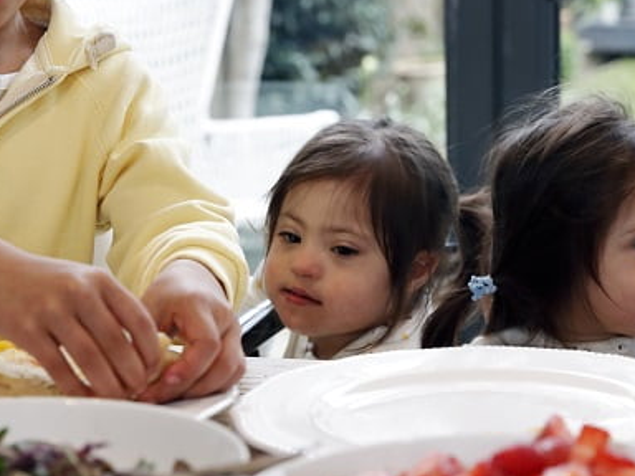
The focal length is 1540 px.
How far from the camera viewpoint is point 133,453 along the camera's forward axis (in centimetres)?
110

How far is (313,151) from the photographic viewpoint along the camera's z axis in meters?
2.06

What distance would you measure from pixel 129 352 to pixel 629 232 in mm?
874

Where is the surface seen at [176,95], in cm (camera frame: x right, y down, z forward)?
(-30, -31, 333)

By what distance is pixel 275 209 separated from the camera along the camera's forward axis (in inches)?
81.5

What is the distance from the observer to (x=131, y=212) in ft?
5.90

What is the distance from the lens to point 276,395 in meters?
1.28

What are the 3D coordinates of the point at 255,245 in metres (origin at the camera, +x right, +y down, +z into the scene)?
(-0.14, 0.02, 3.45)

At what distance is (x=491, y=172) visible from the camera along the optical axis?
2068 mm

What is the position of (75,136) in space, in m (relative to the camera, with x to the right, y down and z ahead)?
(-0.29, -0.12, 1.83)

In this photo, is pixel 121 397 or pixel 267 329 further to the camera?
pixel 267 329

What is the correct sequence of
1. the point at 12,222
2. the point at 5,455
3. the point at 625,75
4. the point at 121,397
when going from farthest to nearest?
the point at 625,75 → the point at 12,222 → the point at 121,397 → the point at 5,455

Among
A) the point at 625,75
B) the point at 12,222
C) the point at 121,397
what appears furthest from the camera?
the point at 625,75

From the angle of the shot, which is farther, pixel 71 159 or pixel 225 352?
pixel 71 159

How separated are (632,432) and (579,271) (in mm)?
781

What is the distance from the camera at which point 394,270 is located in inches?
80.3

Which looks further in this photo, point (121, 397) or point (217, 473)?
point (121, 397)

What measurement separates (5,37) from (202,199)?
34 centimetres

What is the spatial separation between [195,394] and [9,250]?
195 millimetres

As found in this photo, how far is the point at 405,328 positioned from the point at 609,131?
383 mm

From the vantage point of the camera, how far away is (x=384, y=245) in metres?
2.03

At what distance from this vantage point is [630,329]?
6.39ft

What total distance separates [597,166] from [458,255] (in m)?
0.30
